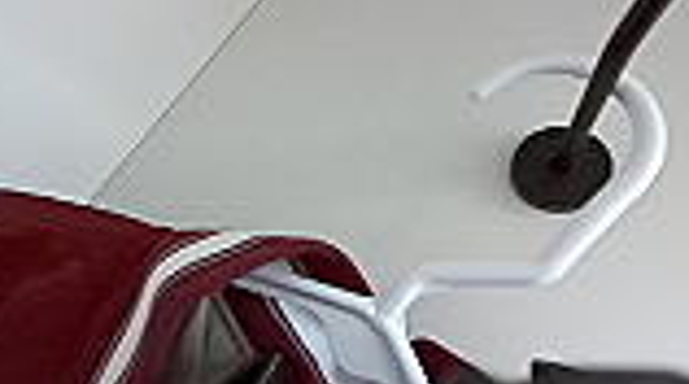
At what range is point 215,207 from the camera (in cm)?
28.2

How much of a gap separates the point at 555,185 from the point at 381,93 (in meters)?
0.129

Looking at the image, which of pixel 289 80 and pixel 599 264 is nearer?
pixel 599 264

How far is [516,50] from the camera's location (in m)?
0.274

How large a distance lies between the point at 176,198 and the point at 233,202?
48 millimetres

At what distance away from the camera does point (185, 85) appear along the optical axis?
330 millimetres

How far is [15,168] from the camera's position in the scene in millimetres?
264

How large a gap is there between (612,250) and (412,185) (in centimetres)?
11.5

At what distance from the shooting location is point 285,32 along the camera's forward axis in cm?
32.7

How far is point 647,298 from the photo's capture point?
205 mm

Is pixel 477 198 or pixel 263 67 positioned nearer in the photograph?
pixel 477 198

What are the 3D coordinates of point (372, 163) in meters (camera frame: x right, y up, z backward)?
(0.019, 0.019, -0.267)

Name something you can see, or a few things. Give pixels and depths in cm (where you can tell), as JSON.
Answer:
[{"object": "hanger hook", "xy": [625, 189]}, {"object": "thin black peg", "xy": [564, 163], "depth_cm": 22.2}]

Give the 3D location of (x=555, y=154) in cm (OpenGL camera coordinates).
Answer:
(11.8, 2.1, -22.3)

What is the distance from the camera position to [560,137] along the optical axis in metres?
0.236

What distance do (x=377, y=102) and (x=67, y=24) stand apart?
0.215 m

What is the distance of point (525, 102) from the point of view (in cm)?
25.9
